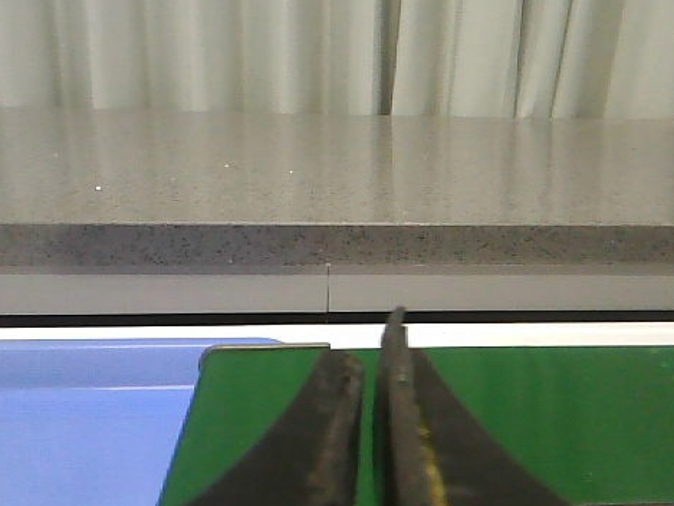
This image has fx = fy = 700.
**How far off is the point at [197, 52] from the blue tray at pixel [45, 452]? (Unit: cm)**
Roughly 84.0 centimeters.

**Looking at this photo, what's the depth of the blue tray at pixel [45, 452]? (Unit: cm)**
Roughly 46.6 centimeters.

**Give the depth of the point at [628, 329] relative to the camera. (Unit: cm)**
Roughly 63.4 centimeters.

**is the point at [510, 82] closer than 200 centimeters to the camera**
Yes.

**Check whether the distance from the camera to the point at [197, 52] is below 60 centimeters.**
No.

